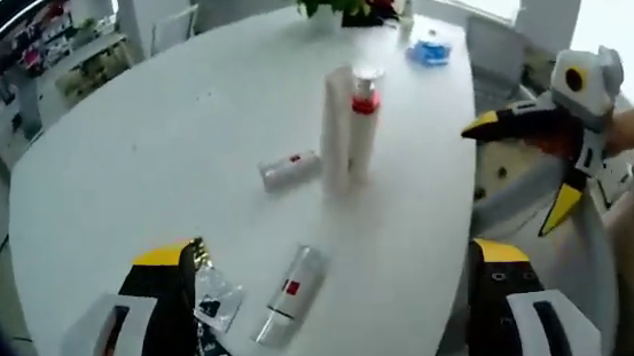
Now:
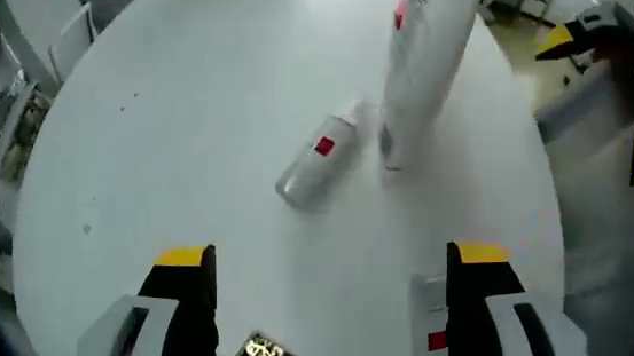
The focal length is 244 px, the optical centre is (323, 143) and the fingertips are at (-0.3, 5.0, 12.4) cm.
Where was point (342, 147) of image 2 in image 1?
[308, 165]
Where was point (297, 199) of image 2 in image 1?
[269, 182]
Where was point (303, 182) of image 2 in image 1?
[277, 175]
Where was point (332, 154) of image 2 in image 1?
[298, 165]
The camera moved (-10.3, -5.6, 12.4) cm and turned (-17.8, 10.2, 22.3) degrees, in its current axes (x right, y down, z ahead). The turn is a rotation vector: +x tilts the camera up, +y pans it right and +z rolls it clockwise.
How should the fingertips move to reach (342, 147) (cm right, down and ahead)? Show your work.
Same point in image 1: (308, 165)
Lens distortion: small
Corrected for the turn = (308, 165) rotated by (17.8, -10.2, -22.3) degrees = (259, 103)
Parallax in x = 259 − 342 = -83 px
Pixels from centre = 259 − 323 = -64 px
Depth = (focal length × move right − pixels from centre × move ahead) ÷ parallax = (244 × (-10.3) − (-64) × 12.4) ÷ (-83) = (-2513.2 − (-793.6)) ÷ (-83) = -1719.6 ÷ (-83) = 20.7 cm
Right of the camera = (x − centre x) × depth ÷ focal length = (342 − 323) × 20.7 ÷ 244 = 1.6 cm
Down from the camera = (y − centre y) × depth ÷ focal length = (147 − 143) × 20.7 ÷ 244 = 0.3 cm
From the fingertips = (right, down, depth) − fingertips = (1.6, 0.3, 20.7) − (-0.3, 5.0, 12.4) = (1.9, -4.7, 8.3) cm
Would closing now pinch that exact spot? no
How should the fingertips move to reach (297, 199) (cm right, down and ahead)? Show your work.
Same point in image 1: (269, 182)
Lens distortion: small
Corrected for the turn = (269, 182) rotated by (17.8, -10.2, -22.3) degrees = (228, 134)
Parallax in x = 228 − 297 = -69 px
Pixels from centre = 228 − 323 = -95 px
Depth = (focal length × move right − pixels from centre × move ahead) ÷ parallax = (244 × (-10.3) − (-95) × 12.4) ÷ (-69) = (-2513.2 − (-1178)) ÷ (-69) = -1335.2 ÷ (-69) = 19.4 cm
Right of the camera ≈ -2.1 cm
Down from the camera ≈ 4.6 cm
From the fingertips = (right, down, depth) − fingertips = (-2.1, 4.6, 19.4) − (-0.3, 5.0, 12.4) = (-1.8, -0.4, 7.0) cm
Would closing now pinch that exact spot? no
